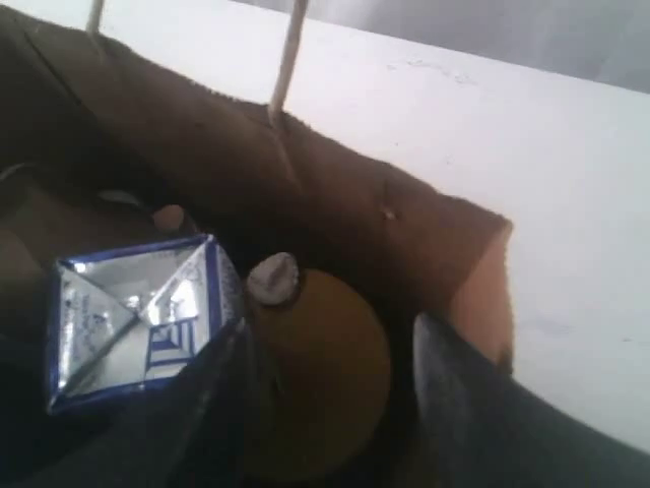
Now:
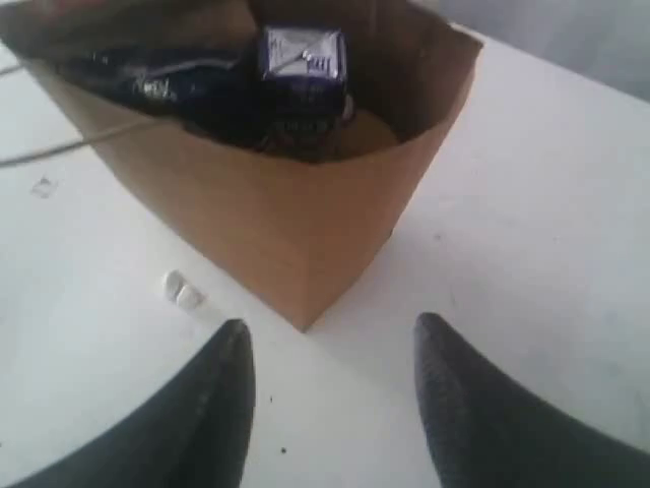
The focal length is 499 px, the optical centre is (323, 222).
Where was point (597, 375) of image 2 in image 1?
out of view
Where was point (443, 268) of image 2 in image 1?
hidden
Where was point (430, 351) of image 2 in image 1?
on the gripper
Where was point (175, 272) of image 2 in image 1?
out of view
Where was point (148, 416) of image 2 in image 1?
on the gripper
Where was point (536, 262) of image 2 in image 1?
[603, 378]
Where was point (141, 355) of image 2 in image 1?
out of view
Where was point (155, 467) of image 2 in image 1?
on the gripper
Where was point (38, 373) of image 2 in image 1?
out of view
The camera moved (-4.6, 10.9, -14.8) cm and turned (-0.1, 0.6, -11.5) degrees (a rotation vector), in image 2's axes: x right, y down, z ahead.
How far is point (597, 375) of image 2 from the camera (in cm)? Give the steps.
Same point in image 1: out of view, so can't triangulate
Depth by eye ≈ 46.5 cm
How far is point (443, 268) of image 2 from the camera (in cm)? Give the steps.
Same point in image 1: hidden, so can't triangulate
Depth by eye ≈ 50.7 cm
